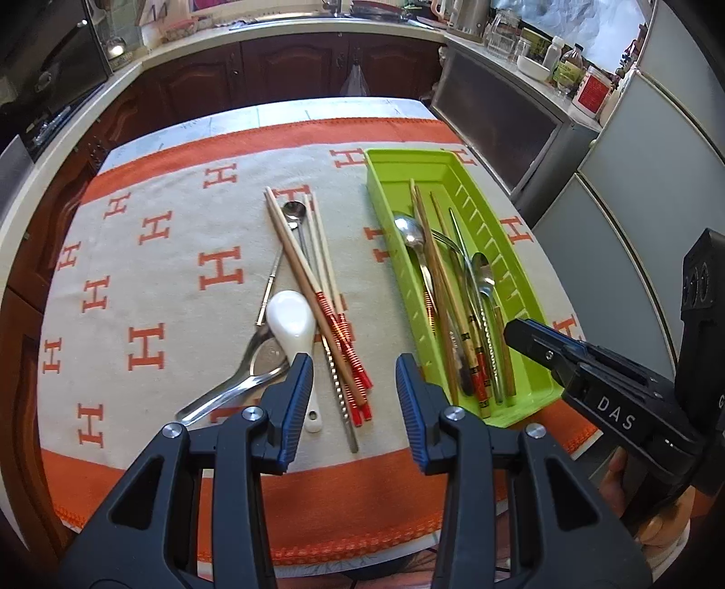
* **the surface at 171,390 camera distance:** 187 mm
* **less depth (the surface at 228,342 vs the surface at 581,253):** the surface at 228,342
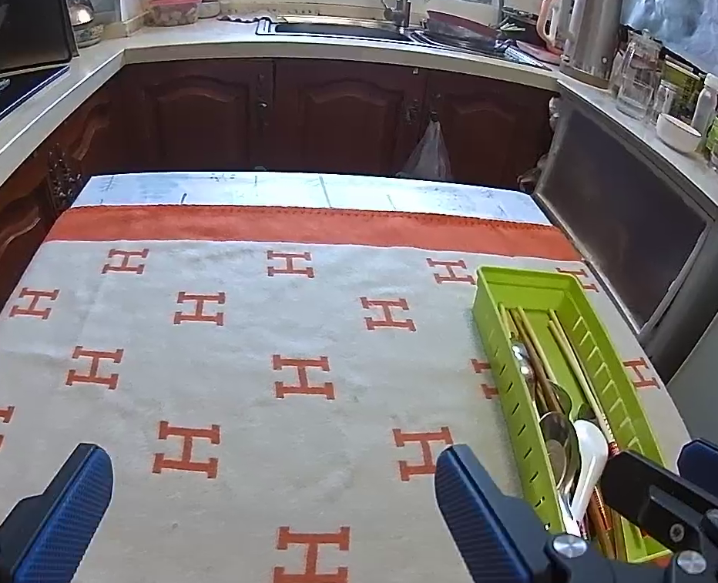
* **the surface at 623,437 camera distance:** 346 mm
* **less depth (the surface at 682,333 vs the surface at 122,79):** the surface at 682,333
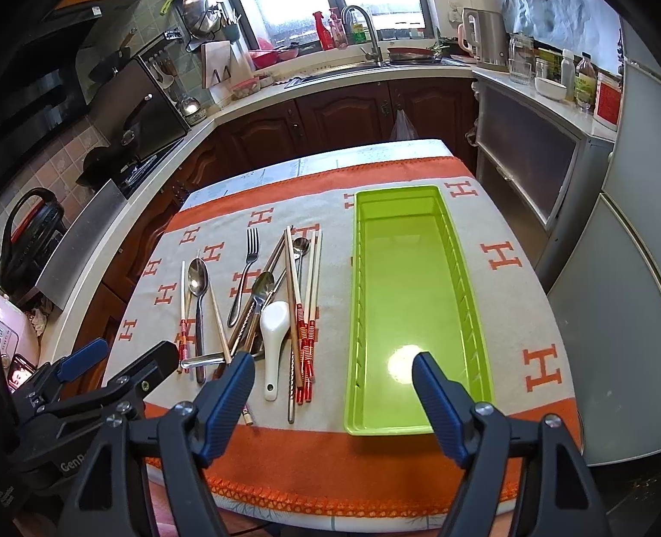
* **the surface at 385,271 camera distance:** 308 mm
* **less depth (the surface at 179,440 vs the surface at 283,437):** the surface at 179,440
